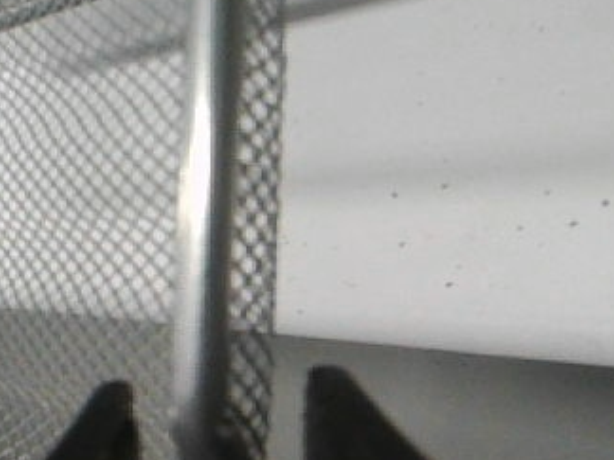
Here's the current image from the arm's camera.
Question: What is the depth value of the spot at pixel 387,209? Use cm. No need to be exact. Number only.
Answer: 23

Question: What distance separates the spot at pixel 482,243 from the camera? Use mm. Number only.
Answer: 213

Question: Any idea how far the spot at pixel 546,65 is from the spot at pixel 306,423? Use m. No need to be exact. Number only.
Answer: 0.12

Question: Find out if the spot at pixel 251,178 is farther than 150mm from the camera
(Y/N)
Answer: N

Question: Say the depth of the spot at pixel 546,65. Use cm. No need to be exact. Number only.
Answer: 21

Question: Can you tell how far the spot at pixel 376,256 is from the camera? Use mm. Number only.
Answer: 231

